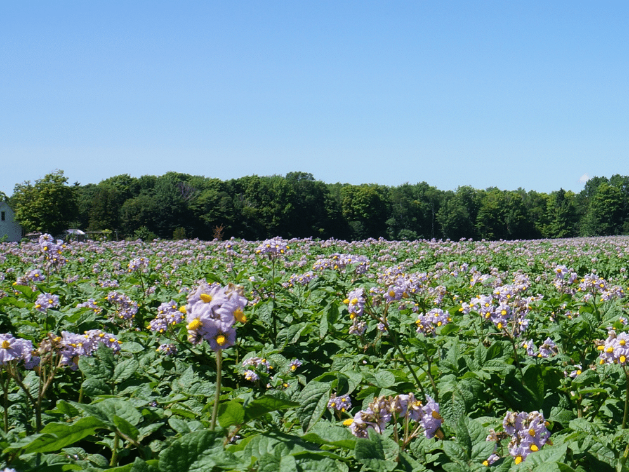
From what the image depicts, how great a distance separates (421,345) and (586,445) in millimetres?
803

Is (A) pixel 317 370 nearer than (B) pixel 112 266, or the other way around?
(A) pixel 317 370

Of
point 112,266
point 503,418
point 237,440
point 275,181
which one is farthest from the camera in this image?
point 275,181

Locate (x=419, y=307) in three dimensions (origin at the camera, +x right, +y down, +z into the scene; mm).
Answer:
(891, 610, 4471)

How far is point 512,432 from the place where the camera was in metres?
1.92

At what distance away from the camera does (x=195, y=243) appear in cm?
1631

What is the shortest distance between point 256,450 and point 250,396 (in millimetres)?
602

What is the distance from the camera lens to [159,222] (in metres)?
63.6

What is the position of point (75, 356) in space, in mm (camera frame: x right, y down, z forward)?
(-1084, 544, 2422)

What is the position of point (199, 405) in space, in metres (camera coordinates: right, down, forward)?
(-0.47, 0.69, 2.16)

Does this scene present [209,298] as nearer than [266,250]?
Yes

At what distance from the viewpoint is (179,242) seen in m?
16.3

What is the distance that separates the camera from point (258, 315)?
11.9ft

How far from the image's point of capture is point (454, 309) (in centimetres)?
408

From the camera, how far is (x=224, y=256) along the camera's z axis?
11.2 m

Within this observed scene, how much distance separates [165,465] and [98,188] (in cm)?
8339

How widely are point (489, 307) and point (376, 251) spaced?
12809 millimetres

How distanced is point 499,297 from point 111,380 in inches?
95.3

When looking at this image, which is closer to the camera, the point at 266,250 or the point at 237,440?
the point at 237,440

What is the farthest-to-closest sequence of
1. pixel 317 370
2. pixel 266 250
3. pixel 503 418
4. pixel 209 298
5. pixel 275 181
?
1. pixel 275 181
2. pixel 266 250
3. pixel 317 370
4. pixel 503 418
5. pixel 209 298

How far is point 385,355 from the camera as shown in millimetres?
3139

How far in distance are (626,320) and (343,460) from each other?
112 inches

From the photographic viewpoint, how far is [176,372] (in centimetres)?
285
